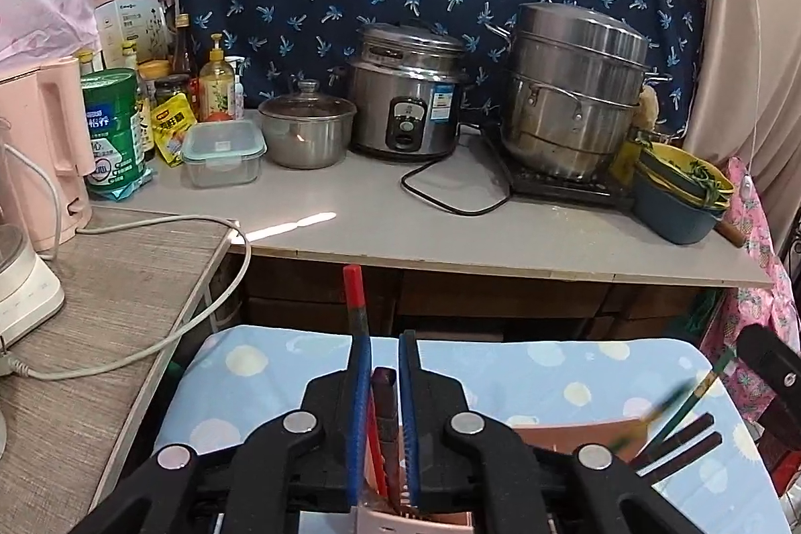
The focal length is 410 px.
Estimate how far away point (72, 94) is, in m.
0.363
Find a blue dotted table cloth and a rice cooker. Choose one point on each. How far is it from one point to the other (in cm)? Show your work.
Blue dotted table cloth: pixel (563, 379), depth ≈ 42.5 cm
Rice cooker: pixel (407, 76), depth ≈ 72.2 cm
Difference in the image plane ≈ 48.7 cm
Depth difference = 72.2 − 42.5 = 29.7 cm
Total distance = √(difference in the image plane² + depth difference²) = √(48.7² + 29.7²) = 57.0 cm
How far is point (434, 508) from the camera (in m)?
0.062
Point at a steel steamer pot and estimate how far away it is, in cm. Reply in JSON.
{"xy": [575, 61], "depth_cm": 61.2}
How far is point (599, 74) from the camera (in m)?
0.611
